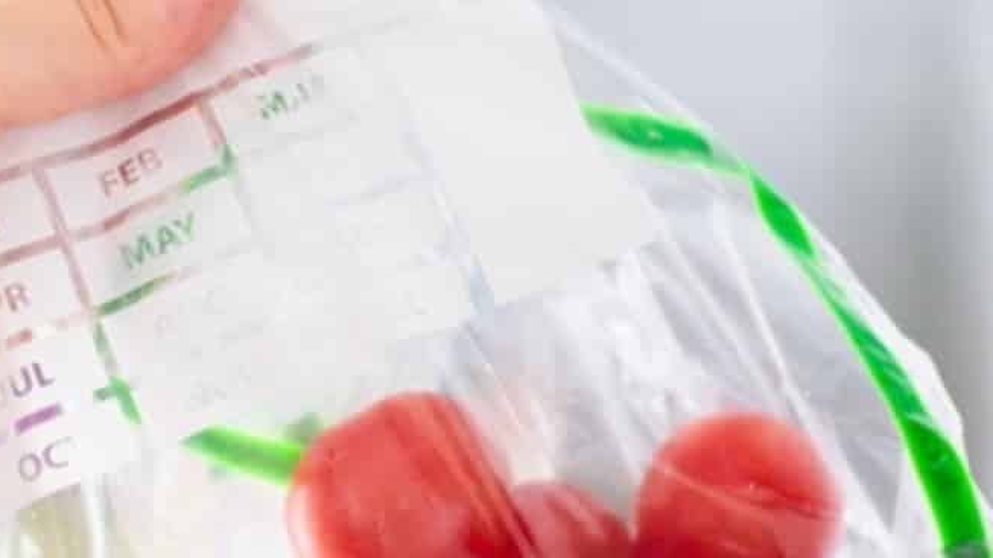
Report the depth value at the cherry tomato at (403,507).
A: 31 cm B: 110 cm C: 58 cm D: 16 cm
C
